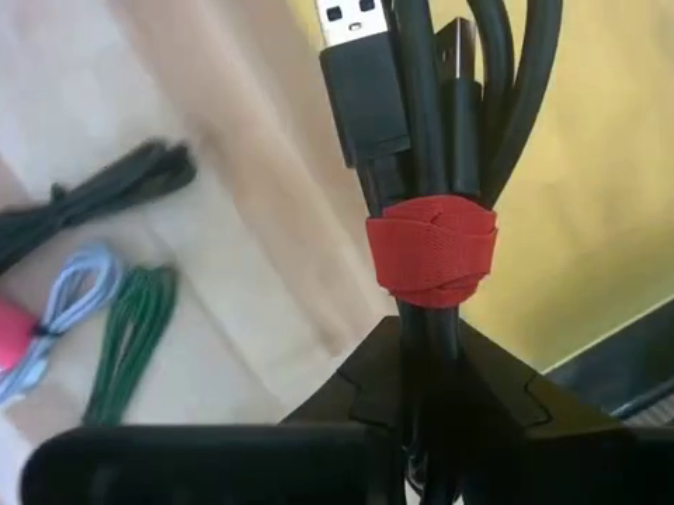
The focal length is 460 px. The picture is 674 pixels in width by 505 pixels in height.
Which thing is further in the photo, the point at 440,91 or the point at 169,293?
the point at 169,293

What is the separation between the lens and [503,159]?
88 millimetres

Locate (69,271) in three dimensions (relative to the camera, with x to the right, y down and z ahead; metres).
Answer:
(-0.139, 0.010, 0.249)

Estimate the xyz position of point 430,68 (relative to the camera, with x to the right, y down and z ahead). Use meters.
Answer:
(0.017, -0.033, 0.079)

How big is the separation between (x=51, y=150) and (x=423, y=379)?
9.56 inches

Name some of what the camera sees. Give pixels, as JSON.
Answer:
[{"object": "red tie", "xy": [434, 281]}]

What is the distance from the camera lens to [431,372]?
0.083 metres

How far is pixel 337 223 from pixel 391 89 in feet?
0.576

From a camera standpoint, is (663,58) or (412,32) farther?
(663,58)

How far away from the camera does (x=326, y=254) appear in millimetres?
259

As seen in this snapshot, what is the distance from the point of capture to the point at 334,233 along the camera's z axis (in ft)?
0.841

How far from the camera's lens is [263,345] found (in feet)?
0.882

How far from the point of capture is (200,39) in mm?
236

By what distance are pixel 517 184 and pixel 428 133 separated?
192mm

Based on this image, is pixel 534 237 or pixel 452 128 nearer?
pixel 452 128

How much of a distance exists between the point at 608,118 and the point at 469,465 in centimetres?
24.0

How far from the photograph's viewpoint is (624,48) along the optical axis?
0.775ft

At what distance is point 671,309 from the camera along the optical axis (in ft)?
0.869
